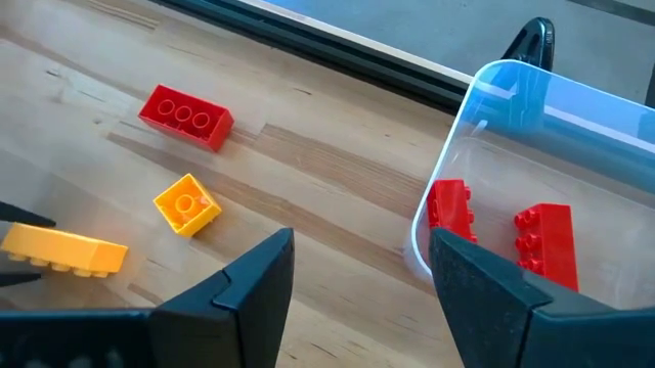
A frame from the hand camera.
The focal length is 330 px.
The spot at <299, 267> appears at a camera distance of 0.240 meters.
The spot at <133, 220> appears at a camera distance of 0.254 meters.
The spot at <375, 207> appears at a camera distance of 0.254 meters.
